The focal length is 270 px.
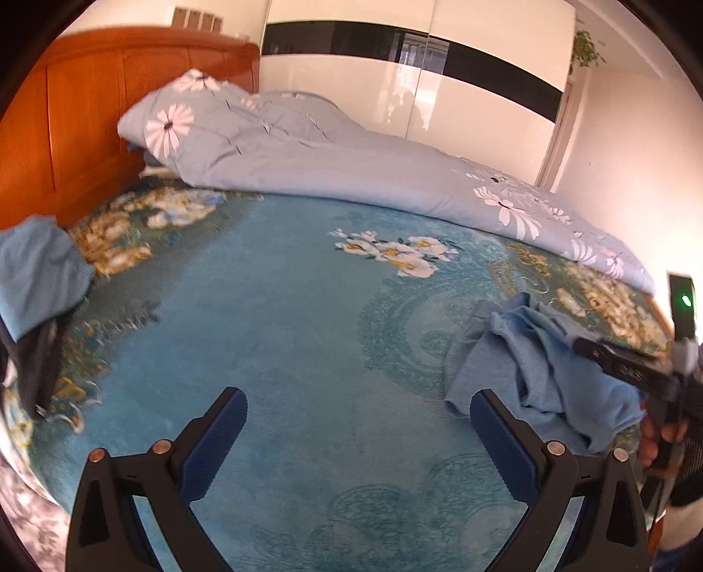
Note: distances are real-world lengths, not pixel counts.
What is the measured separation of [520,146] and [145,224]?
6.844ft

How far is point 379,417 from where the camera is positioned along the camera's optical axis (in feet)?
0.73

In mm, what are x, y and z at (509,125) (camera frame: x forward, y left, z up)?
(1294, -1040, 1237)

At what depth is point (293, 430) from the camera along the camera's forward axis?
0.20 metres

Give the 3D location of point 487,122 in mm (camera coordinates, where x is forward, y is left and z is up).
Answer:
(1318, -872, 1236)

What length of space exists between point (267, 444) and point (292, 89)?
1.95m

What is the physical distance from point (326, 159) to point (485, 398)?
70.3cm

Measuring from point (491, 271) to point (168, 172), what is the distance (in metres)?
0.89

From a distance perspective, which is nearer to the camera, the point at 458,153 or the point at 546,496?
the point at 546,496

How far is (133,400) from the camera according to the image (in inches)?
7.14

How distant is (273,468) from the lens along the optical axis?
0.18m

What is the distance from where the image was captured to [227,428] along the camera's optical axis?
8.6 cm

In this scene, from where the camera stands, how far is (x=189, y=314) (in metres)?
0.28

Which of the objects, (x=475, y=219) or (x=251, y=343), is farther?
(x=475, y=219)

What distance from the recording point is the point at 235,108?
58.6 cm

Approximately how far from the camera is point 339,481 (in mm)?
177

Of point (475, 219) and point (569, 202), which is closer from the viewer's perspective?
point (475, 219)

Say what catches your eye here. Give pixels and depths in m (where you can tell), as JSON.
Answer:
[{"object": "teal floral bedspread", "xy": [284, 316], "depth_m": 0.299}, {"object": "orange wooden headboard", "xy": [65, 109]}, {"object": "pale blue floral duvet", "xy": [351, 154], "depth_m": 0.709}, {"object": "crumpled light blue garment", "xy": [541, 364]}]
